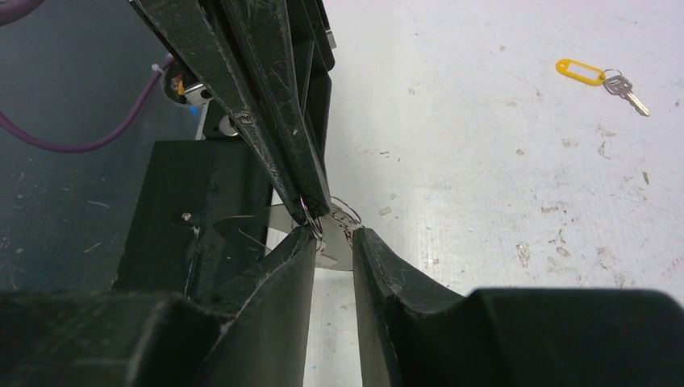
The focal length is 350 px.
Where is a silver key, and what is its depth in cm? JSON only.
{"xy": [619, 85], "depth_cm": 35.9}
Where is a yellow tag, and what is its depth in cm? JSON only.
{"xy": [569, 66], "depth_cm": 37.5}
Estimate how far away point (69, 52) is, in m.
0.454
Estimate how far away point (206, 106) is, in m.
0.396
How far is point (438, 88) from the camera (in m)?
0.379
